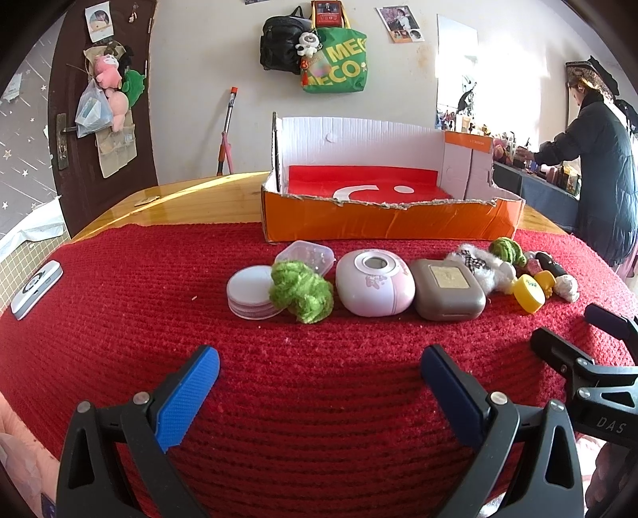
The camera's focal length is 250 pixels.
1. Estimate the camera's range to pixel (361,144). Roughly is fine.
14 in from the camera.
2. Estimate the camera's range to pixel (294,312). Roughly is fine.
5 in from the camera.
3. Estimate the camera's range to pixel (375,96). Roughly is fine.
41 in from the camera.
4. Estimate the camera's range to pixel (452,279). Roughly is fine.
5 in from the camera.
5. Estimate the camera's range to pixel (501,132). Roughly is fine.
40 in from the camera.
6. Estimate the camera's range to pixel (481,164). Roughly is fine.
10 in from the camera.
